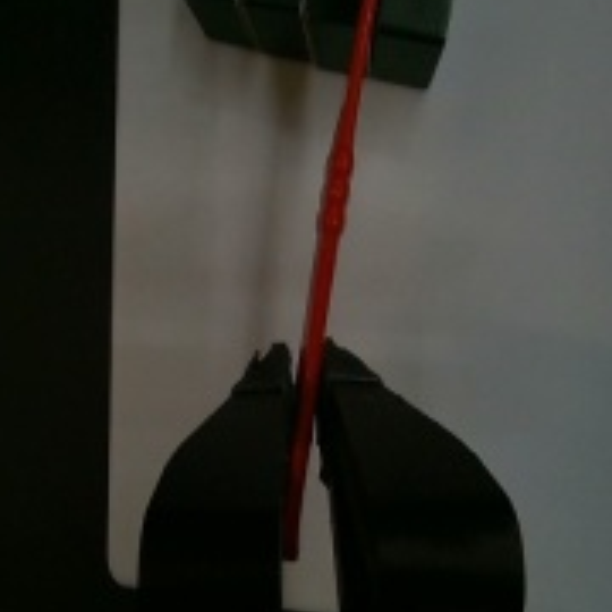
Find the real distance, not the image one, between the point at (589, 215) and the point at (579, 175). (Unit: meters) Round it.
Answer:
around 0.01 meters
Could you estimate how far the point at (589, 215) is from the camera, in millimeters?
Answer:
around 188 millimeters
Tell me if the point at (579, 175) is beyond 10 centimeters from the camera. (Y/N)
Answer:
Y
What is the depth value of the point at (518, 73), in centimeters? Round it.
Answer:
around 19 centimeters
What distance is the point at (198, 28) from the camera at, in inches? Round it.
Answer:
around 8 inches
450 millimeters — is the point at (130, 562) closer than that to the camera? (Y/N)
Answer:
Y
